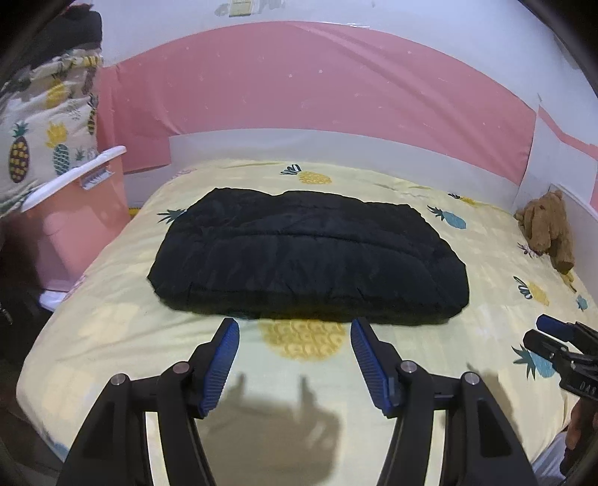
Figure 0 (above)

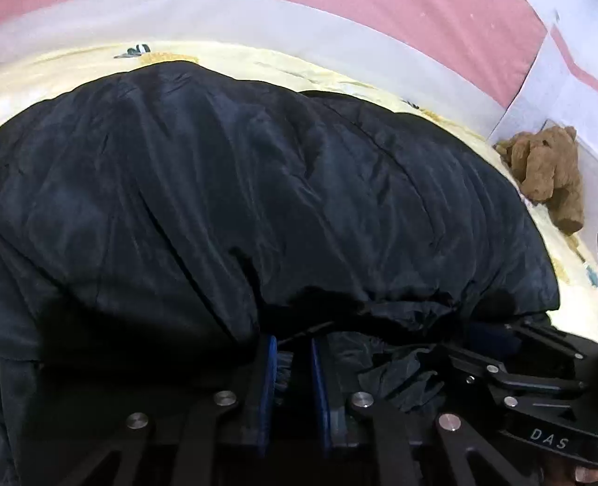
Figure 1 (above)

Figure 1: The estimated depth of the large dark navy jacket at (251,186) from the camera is 5 in.
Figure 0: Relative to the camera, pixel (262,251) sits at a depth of 11 in.
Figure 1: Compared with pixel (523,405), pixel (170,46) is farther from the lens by 15 in.
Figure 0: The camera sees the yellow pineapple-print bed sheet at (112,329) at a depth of 10 in.
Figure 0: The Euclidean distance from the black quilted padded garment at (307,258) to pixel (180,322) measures 8 in.
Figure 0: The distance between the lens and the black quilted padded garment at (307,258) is 11 in.
